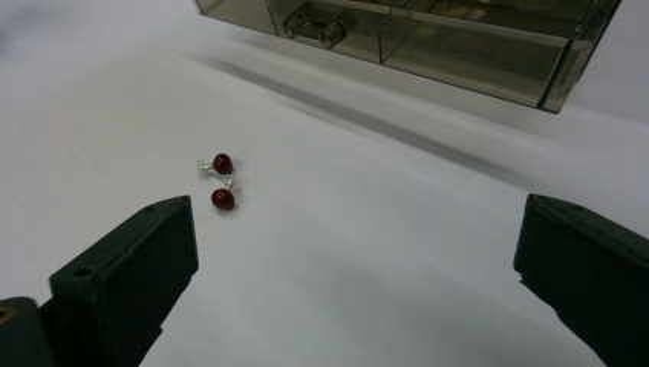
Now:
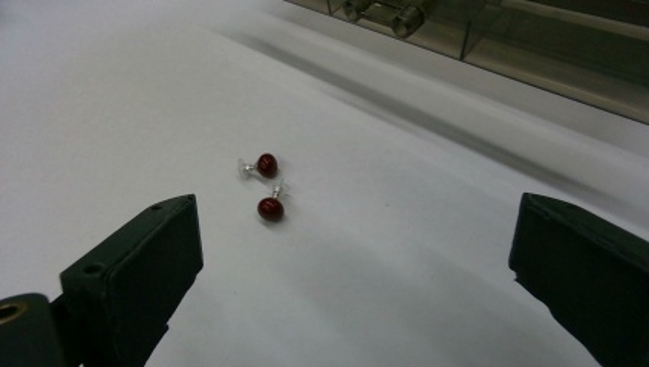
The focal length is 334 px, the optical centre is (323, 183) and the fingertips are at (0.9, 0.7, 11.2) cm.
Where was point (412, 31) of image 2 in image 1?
[336, 42]
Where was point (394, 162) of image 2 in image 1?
[333, 156]
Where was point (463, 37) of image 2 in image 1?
[377, 43]
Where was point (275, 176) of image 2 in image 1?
[229, 172]
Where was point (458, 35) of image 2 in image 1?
[374, 43]
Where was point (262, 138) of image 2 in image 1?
[221, 142]
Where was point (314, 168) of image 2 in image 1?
[264, 165]
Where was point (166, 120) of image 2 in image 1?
[139, 133]
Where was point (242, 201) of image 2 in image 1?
[201, 195]
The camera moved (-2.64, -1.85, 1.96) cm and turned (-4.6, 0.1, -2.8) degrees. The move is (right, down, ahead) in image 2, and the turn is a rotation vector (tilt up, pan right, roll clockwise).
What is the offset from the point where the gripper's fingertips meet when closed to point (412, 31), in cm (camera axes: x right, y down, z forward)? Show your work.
Same point in image 1: (336, 42)
Lens distortion: small
Without the rotation = (336, 42) rotated by (4.6, -0.1, 2.8) degrees = (344, 10)
Parallax in x = 344 - 412 = -68 px
Pixels from centre = 344 - 323 = 21 px
Depth = (focal length × move right - pixels from centre × move ahead) / parallax = (334 × (-2.64) - 21 × 1.96) / (-68) = (-881.76 - 41.16) / (-68) = -922.92 / (-68) = 13.6 cm
Right of the camera = (x - centre x) × depth / focal length = (412 - 323) × 13.6 / 334 = 3.6 cm
Down from the camera = (y - centre y) × depth / focal length = (31 - 183) × 13.6 / 334 = -6.2 cm
From the fingertips = (right, down, depth) - fingertips = (3.6, -6.2, 13.6) - (0.9, 0.7, 11.2) = (2.7, -6.9, 2.4) cm
Between the fingers? no
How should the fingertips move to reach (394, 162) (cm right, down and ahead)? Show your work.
Same point in image 1: (333, 156)
Lens distortion: small
Without the rotation = (333, 156) rotated by (4.6, -0.1, 2.8) degrees = (334, 129)
Parallax in x = 334 - 394 = -60 px
Pixels from centre = 334 - 323 = 11 px
Depth = (focal length × move right - pixels from centre × move ahead) / parallax = (334 × (-2.64) - 11 × 1.96) / (-60) = (-881.76 - 21.56) / (-60) = -903.32 / (-60) = 15.1 cm
Right of the camera = (x - centre x) × depth / focal length = (394 - 323) × 15.1 / 334 = 3.2 cm
Down from the camera = (y - centre y) × depth / focal length = (162 - 183) × 15.1 / 334 = -0.9 cm
From the fingertips = (right, down, depth) - fingertips = (3.2, -0.9, 15.1) - (0.9, 0.7, 11.2) = (2.3, -1.6, 3.9) cm
Between the fingers? no
